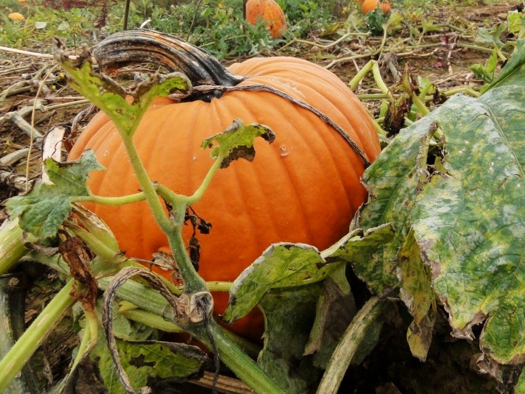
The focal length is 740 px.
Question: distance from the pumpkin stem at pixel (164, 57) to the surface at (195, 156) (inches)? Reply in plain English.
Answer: Roughly 5.7 in.

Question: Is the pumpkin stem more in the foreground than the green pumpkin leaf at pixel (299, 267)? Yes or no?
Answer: No.

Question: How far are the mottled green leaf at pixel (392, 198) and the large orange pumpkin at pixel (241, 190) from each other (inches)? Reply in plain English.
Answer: Roughly 6.0 in in a straight line.

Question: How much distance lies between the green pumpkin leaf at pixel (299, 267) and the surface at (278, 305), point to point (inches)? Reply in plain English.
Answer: I get 2.6 in.

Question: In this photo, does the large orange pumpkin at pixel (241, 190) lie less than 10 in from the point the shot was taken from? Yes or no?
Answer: No.

